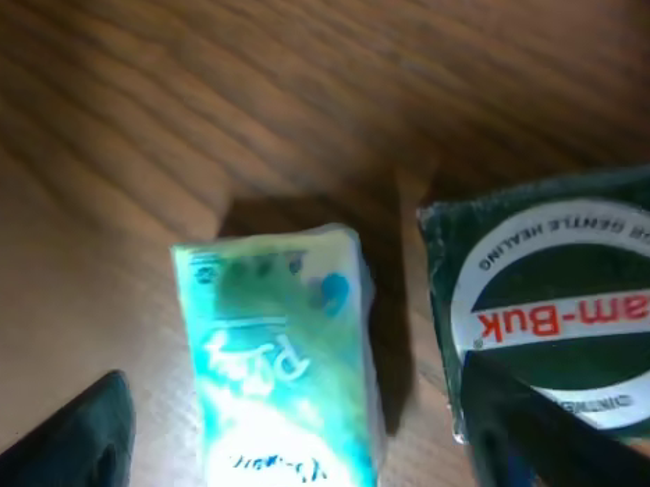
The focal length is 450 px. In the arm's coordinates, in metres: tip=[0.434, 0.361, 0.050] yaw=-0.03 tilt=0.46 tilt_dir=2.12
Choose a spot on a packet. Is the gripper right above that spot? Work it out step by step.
Packet: at (274, 290)
Going straight down, the gripper lands at: (305, 366)
Error right in the image ≈ -0.009 m
Error up in the image ≈ 0.020 m
Image right, in the arm's axes = (cos(yaw), sin(yaw)) = (cos(-0.03), sin(-0.03)) = (1.000, -0.030)
Image up, in the arm's axes = (-sin(yaw), cos(yaw)) = (0.030, 1.000)
Move = error right × image right + error up × image up = -0.009 × (1.000, -0.030) + 0.020 × (0.030, 1.000) = (-0.008, 0.020) m
New position = tip + move = (0.434, 0.361) + (-0.008, 0.020) = (0.426, 0.381) m
Length of the move = √((-0.008)² + 0.020²) = 0.022 m
Lined up (within 0.02 m)? 0.022 ≥ 0.02, so no
